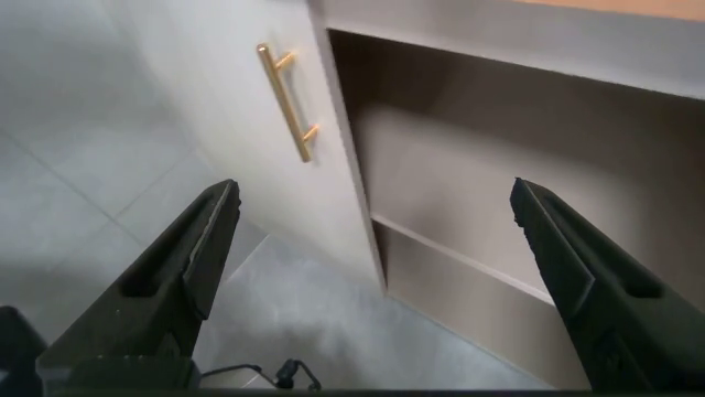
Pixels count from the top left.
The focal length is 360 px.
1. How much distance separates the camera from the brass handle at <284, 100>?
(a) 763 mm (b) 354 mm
b
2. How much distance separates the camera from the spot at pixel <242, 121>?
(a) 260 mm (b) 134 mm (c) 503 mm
c
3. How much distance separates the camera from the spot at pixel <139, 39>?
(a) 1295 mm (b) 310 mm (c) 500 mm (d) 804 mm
c
